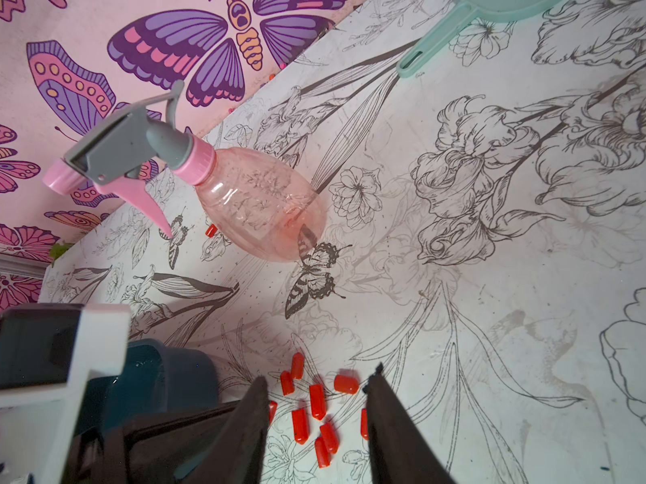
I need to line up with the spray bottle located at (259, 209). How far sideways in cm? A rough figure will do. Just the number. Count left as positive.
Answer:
5
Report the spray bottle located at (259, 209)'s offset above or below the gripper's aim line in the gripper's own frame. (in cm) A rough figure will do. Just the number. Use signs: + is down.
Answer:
-1
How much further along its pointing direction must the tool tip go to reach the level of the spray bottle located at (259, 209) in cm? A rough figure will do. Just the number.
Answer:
14
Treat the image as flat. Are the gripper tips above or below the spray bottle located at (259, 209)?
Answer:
below
